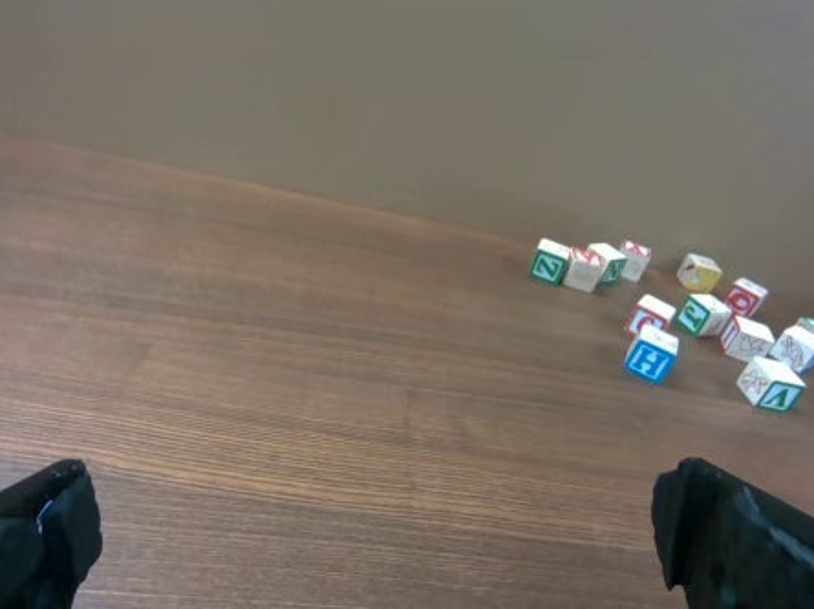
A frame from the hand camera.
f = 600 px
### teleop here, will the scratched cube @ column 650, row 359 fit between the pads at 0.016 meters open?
no

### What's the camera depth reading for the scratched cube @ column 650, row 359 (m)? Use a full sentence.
The scratched cube @ column 650, row 359 sits 0.460 meters from the camera.

